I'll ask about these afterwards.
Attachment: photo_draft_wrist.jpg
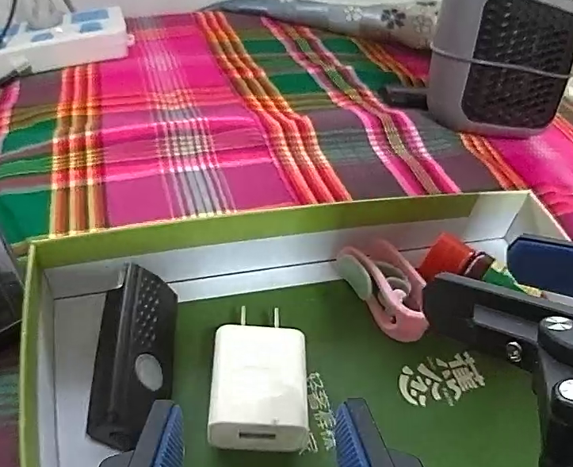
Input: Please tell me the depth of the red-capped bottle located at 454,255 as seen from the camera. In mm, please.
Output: 200 millimeters
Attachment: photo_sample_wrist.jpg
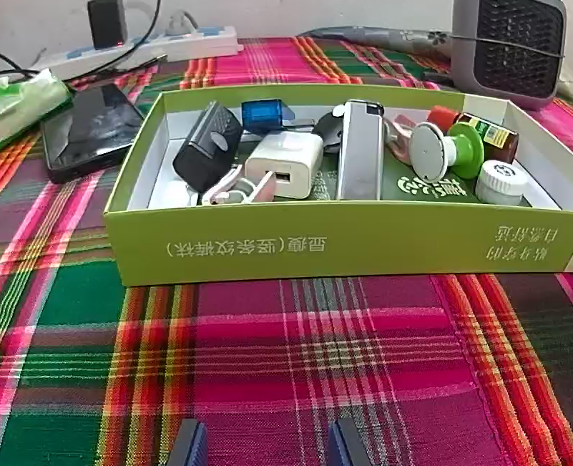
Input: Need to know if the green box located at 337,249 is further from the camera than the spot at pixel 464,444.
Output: yep
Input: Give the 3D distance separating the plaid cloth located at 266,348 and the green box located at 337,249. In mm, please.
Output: 46 millimeters
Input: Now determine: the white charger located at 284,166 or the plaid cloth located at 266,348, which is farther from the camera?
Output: the white charger
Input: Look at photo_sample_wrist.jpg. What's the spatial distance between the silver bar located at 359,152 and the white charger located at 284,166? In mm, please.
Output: 38 millimeters
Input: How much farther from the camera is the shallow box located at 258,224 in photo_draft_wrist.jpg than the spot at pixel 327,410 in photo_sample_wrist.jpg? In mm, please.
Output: 69 millimeters
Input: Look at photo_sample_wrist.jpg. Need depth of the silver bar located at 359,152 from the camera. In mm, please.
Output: 216 millimeters
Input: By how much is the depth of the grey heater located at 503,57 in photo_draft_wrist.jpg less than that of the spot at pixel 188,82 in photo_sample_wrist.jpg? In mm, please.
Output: 77 millimeters
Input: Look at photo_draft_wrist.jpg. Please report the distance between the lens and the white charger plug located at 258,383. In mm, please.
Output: 152 millimeters
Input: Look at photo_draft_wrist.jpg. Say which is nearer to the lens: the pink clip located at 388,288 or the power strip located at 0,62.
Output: the pink clip
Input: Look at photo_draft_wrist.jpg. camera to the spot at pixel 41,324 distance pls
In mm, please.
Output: 158 millimeters
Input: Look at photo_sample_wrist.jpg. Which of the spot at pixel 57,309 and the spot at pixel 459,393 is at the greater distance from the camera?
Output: the spot at pixel 57,309
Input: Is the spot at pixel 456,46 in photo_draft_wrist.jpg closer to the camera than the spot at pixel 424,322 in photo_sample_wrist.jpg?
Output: nope
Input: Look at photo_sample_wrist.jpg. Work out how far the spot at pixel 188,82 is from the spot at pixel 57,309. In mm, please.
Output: 265 millimeters
